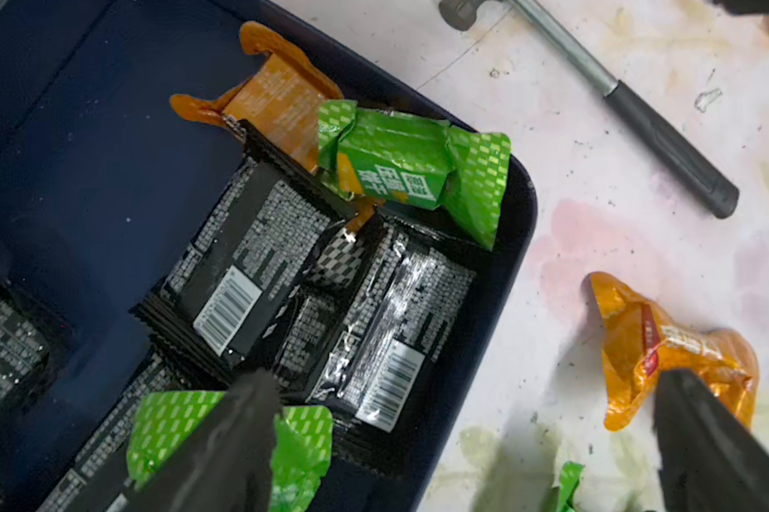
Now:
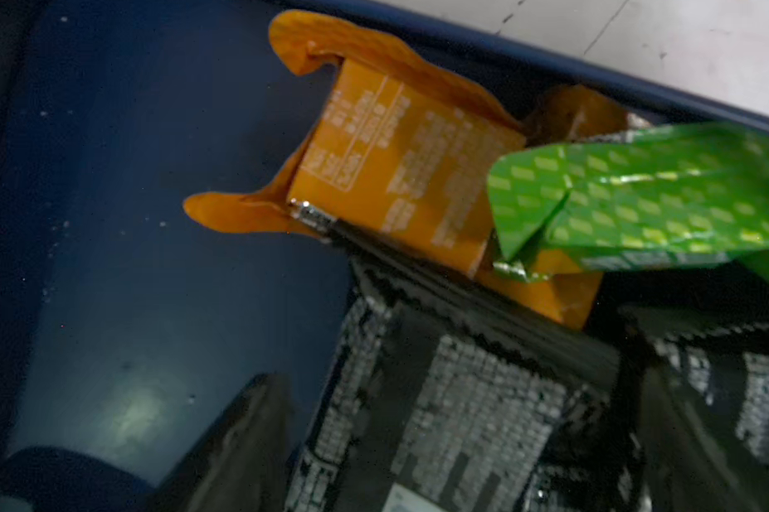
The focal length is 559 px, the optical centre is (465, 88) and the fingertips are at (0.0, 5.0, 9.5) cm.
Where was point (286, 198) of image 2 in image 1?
[222, 110]
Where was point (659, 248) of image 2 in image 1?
[390, 163]
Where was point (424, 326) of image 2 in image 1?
[272, 173]
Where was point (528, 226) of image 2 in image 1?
[331, 134]
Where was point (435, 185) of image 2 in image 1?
[300, 126]
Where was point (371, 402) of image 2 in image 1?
[233, 214]
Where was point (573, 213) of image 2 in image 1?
[354, 134]
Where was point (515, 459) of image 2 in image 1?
[297, 252]
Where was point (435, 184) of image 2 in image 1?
[300, 126]
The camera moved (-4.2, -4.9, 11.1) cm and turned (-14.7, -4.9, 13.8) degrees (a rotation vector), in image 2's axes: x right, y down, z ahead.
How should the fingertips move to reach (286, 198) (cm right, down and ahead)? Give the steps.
In image 1: (222, 110)
Lens distortion: small
Corrected for the turn = (222, 110) rotated by (14.7, 4.9, -13.8) degrees = (269, 19)
Shift in y = 19 - 198 = -179 px
Pixels from centre = 19 - 88 = -69 px
Depth = (focal length * move down - pixels from centre * move ahead) / shift = (559 * (-4.9) - (-69) * 11.1) / (-179) = (-2739.1 - (-765.9)) / (-179) = -1973.2 / (-179) = 11.0 cm
Right of the camera: about -3.5 cm
Down from the camera: about 2.0 cm
From the fingertips = (right, down, depth) - fingertips = (-3.5, 2.0, 11.0) - (0.0, 5.0, 9.5) = (-3.5, -3.0, 1.5) cm
Between the fingers? no
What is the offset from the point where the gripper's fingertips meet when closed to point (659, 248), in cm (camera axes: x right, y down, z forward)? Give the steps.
In image 1: (390, 163)
Lens distortion: small
Corrected for the turn = (390, 163) rotated by (14.7, 4.9, -13.8) degrees = (441, 30)
Shift in x = 441 - 659 = -218 px
Pixels from centre = 441 - 465 = -24 px
Depth = (focal length * move right - pixels from centre * move ahead) / shift = (559 * (-4.2) - (-24) * 11.1) / (-218) = (-2347.8 - (-266.4)) / (-218) = -2081.4 / (-218) = 9.5 cm
Right of the camera = (x - centre x) * depth / focal length = (659 - 465) * 9.5 / 559 = 3.3 cm
Down from the camera = (y - centre y) * depth / focal length = (248 - 88) * 9.5 / 559 = 2.7 cm
From the fingertips = (right, down, depth) - fingertips = (3.3, 2.7, 9.5) - (0.0, 5.0, 9.5) = (3.3, -2.3, 0.0) cm
Between the fingers? no
